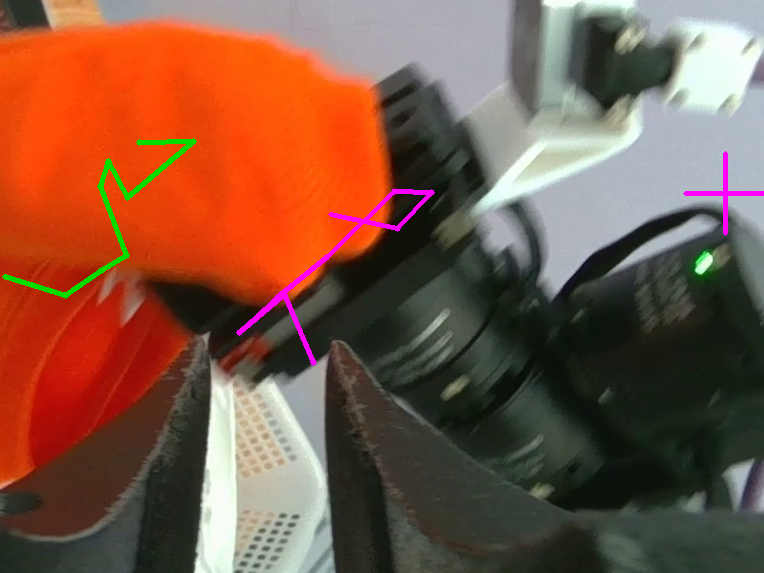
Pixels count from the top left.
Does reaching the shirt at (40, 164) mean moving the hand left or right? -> left
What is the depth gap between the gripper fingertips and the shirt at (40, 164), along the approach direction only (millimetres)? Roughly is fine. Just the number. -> 56
